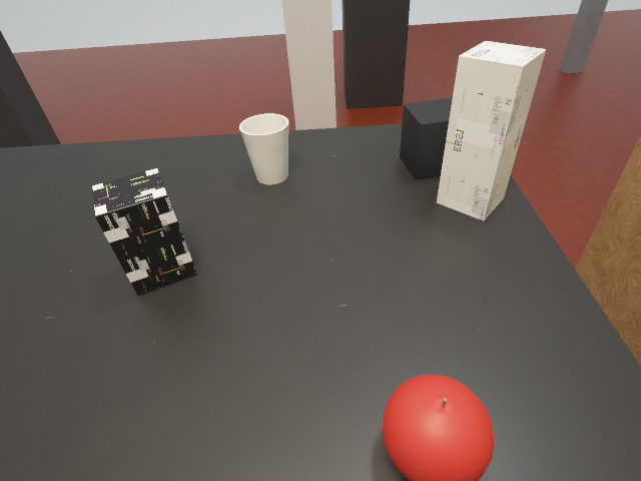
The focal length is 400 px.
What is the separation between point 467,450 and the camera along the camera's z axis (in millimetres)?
268

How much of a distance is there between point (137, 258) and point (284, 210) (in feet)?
0.72

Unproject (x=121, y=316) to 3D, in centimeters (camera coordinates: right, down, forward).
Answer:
(-23.0, 8.7, 46.3)

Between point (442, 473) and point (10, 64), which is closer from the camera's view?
point (442, 473)

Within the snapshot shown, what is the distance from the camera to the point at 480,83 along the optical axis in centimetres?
45.5

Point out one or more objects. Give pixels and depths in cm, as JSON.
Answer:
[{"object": "cup", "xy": [267, 146], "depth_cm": 60.1}, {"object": "box", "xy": [486, 124], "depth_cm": 47.6}]

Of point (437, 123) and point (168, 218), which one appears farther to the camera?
point (437, 123)

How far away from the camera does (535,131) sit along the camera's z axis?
2.47m

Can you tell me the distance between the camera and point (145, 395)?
385 mm

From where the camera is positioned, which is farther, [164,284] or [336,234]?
[336,234]

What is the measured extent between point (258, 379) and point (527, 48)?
1.531 ft

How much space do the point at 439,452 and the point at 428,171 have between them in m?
0.45

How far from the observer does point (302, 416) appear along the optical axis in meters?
0.36

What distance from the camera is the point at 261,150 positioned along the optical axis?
606 millimetres

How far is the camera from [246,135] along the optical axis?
1.954 feet

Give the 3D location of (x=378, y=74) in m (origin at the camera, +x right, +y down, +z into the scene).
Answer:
(0.394, -1.135, 2.741)

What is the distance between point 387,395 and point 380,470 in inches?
2.56

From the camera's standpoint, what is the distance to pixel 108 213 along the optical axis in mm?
410
